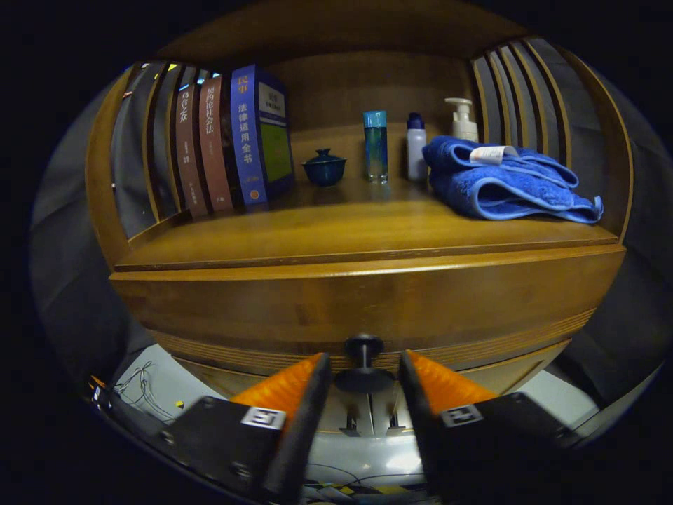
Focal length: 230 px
Determine whether the blue towel at column 507, row 186 is positioned at a distance of less than 8cm from the camera. (Y/N)

N

Which has the lower depth value, the bench at column 331, row 235 or the closed drawer at column 359, row 309? Tell me briefly.

The closer one is the closed drawer.

the depth at the spot at pixel column 324, row 147? Report lengths in centimetres. Tell me briefly.

Somewhere near 41.3cm.

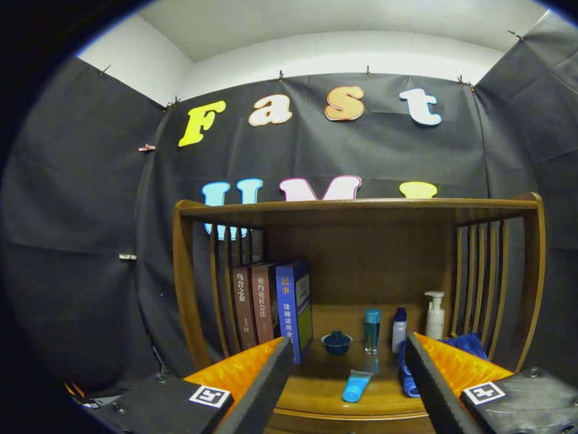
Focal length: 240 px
Determine whether the light-blue tube at column 355, row 386 is positioned at a distance of less than 10cm from the camera. (Y/N)

N

Which has the lower depth value, the wooden countertop at column 320, row 394 or the spot at pixel column 269, row 145? Tell me briefly.

The closer one is the wooden countertop at column 320, row 394.

the depth at the spot at pixel column 217, row 372? Report lengths in centimetres. Tell me briefly.

Somewhere near 8.7cm.

